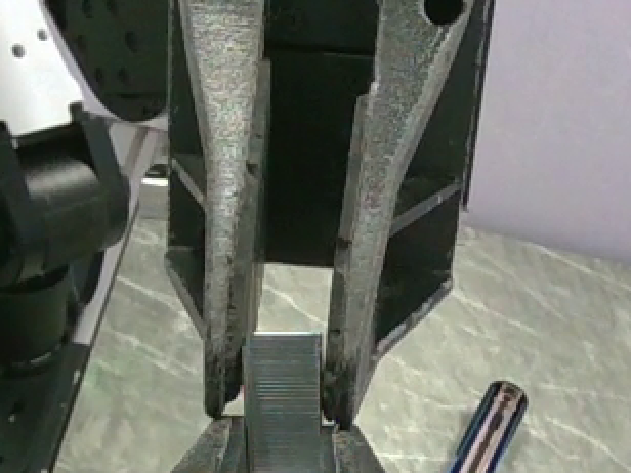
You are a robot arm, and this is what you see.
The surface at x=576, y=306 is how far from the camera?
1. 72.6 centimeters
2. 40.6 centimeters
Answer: 1. 72.6 centimeters
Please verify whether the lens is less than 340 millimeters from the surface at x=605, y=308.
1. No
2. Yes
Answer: 1. No
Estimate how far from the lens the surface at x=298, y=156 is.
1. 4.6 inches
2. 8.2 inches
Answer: 2. 8.2 inches
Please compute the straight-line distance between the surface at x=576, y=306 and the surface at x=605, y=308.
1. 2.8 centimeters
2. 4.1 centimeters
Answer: 1. 2.8 centimeters
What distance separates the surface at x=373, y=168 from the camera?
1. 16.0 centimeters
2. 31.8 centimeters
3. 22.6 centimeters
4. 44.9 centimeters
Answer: 1. 16.0 centimeters
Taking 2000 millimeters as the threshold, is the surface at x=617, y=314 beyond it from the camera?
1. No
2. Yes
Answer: 1. No
